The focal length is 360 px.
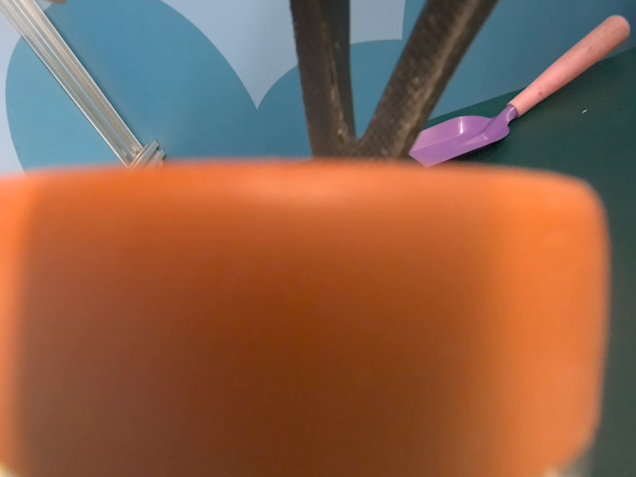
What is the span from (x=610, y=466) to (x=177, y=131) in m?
0.608

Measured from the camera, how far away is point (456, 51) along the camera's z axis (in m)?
0.071

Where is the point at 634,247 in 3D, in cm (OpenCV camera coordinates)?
(20.7, 0.8, 27.9)

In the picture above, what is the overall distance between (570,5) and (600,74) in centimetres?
7.2

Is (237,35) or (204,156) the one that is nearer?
(237,35)

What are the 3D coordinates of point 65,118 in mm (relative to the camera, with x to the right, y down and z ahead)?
(-388, -171, 515)

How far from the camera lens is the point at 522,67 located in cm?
46.7

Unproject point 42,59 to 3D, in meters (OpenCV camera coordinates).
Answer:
(-0.402, -0.243, 0.492)

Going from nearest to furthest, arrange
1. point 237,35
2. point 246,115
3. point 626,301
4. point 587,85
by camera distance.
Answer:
point 626,301, point 587,85, point 237,35, point 246,115

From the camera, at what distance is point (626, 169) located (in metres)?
0.331

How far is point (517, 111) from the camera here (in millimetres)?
420

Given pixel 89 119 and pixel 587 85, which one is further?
pixel 89 119

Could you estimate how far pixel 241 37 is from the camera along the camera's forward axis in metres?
0.484

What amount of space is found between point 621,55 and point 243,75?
1.344 feet

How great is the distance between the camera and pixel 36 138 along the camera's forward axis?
0.473m

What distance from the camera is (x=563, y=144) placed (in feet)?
1.222

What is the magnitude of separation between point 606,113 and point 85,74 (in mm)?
640

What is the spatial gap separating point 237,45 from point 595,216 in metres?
0.425

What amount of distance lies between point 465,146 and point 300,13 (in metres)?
0.373

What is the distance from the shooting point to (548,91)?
42.3 centimetres

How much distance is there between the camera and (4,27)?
0.453m

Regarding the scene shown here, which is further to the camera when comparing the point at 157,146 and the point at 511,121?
the point at 157,146

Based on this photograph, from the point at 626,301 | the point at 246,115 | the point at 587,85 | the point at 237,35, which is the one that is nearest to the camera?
the point at 626,301
